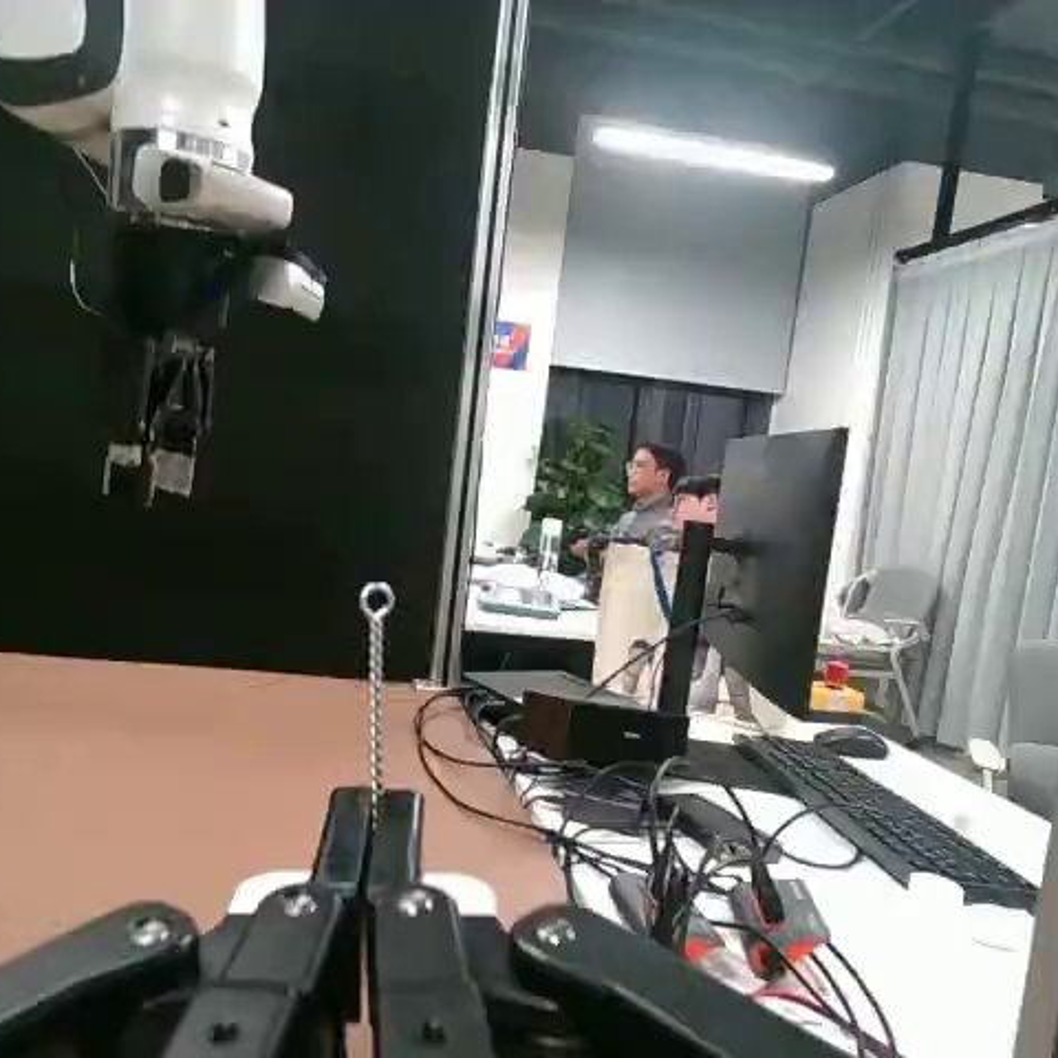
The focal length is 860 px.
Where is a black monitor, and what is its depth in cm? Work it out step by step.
Pixel: (781, 483)
Opposite edges: (751, 686), (788, 435)
Size in the image = sqrt((788 - 751)^2 + (686 - 435)^2) = 254 px
Physical size: about 31.5 cm
Depth = focal length * physical size / size in the image = 860 * 31.5 / 254 = 106.7 cm
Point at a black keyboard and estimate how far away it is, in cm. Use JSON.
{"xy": [907, 843], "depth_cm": 90.0}
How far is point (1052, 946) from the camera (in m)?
0.253
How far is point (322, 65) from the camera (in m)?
1.253
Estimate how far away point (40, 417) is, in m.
1.281
